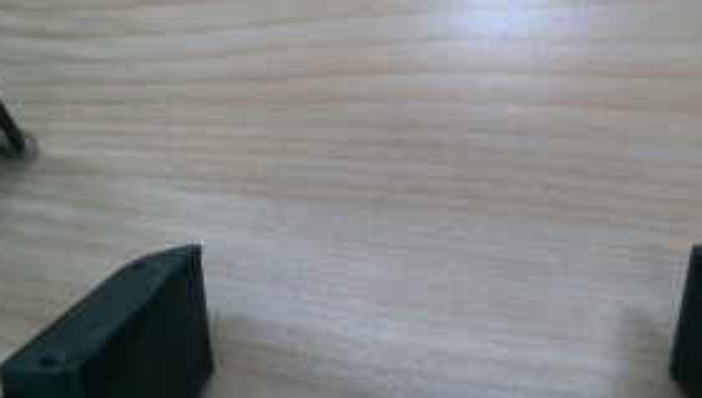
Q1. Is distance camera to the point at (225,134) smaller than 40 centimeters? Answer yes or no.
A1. Yes.

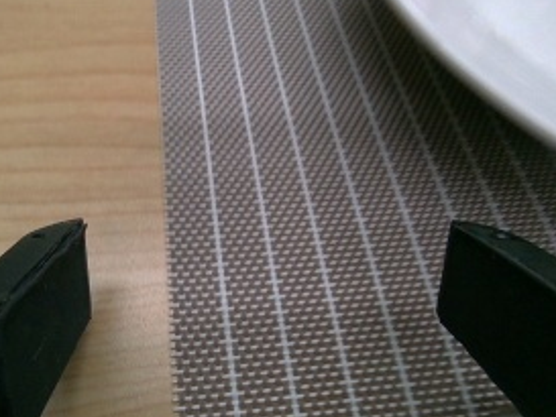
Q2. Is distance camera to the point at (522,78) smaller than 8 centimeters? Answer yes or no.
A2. No.

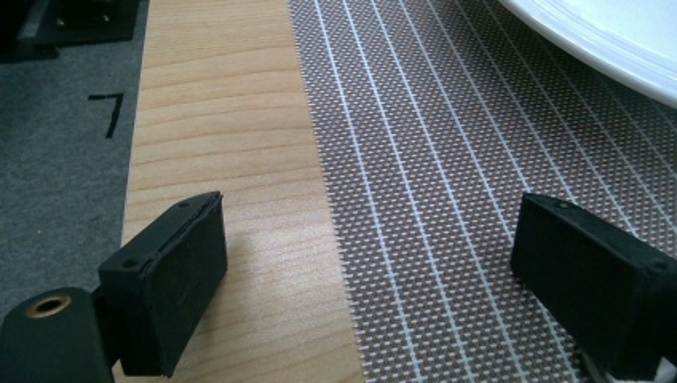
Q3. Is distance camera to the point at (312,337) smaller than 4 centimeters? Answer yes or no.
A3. No.

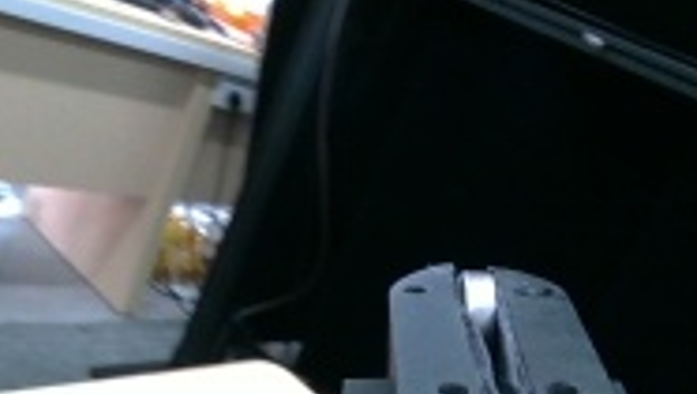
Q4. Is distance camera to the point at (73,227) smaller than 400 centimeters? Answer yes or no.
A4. Yes.

